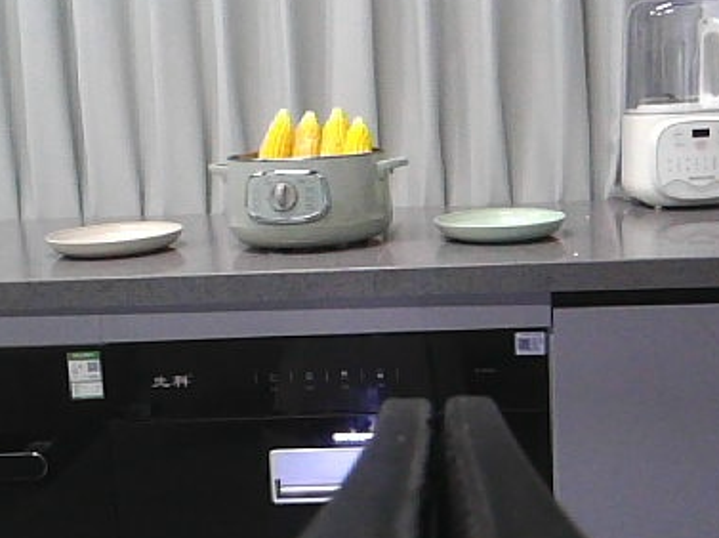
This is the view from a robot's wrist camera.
point 582,252 depth: 1.24m
farther from camera (point 84,294 vs point 311,14): Point 311,14
point 267,475 depth from viewpoint: 1.30m
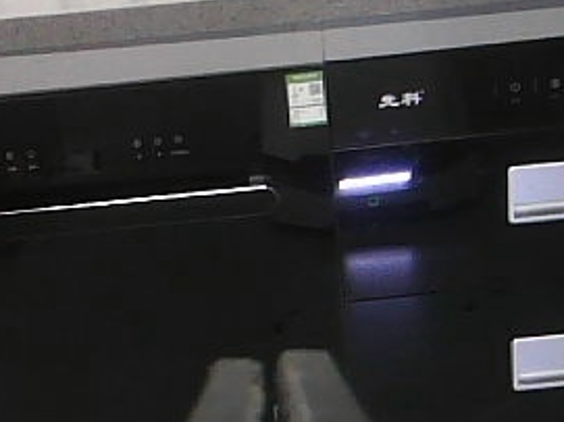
point 217,235 depth: 1.26m
point 496,138 depth from viewpoint: 1.24m
